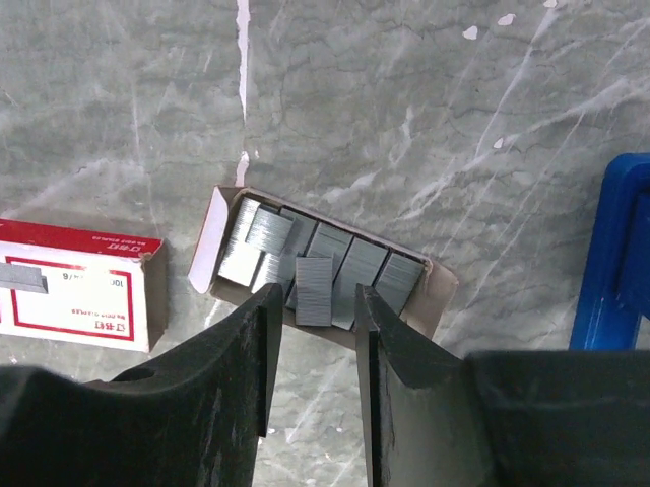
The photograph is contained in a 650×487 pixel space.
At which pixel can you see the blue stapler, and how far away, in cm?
[643, 255], 13.6 cm

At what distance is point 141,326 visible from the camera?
15.4cm

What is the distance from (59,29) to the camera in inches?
5.42

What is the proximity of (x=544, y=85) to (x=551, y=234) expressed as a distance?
5.1 cm

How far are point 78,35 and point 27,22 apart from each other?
1.6 cm

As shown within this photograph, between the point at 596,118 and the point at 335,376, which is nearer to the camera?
the point at 596,118

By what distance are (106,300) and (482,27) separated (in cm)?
15.1

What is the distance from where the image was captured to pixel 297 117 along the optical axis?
14.4 centimetres

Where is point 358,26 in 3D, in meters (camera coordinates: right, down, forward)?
(0.010, -0.066, 0.133)

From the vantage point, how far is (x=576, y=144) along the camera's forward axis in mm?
142

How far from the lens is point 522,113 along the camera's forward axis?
5.51 inches

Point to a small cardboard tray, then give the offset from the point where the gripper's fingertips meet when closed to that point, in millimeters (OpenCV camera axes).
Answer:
[435,289], offset (42, -1, 7)

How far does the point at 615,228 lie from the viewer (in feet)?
0.470

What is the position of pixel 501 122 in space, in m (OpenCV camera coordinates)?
(0.057, -0.039, 0.141)

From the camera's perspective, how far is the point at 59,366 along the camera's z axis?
18.2 cm

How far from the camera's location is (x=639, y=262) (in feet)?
0.452

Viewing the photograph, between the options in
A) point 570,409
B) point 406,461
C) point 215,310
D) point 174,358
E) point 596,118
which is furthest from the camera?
point 215,310

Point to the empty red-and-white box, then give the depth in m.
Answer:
(53, 284), 0.151 m

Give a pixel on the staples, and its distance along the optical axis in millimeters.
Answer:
(312, 273), 154 millimeters

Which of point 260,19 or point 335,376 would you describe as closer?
point 260,19

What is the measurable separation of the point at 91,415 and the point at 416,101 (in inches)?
4.95
